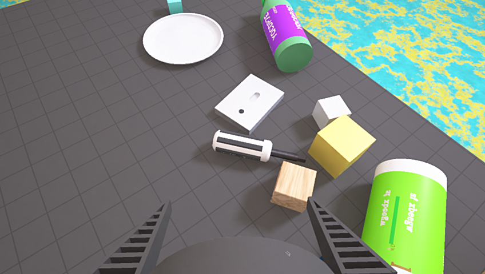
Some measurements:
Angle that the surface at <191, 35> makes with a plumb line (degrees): 90
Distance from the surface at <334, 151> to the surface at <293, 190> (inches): 2.6
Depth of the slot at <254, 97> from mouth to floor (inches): 0.2
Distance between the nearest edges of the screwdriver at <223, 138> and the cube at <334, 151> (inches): 0.6
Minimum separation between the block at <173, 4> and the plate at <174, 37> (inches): 0.6
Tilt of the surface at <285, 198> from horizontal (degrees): 90
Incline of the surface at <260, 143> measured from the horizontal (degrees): 8
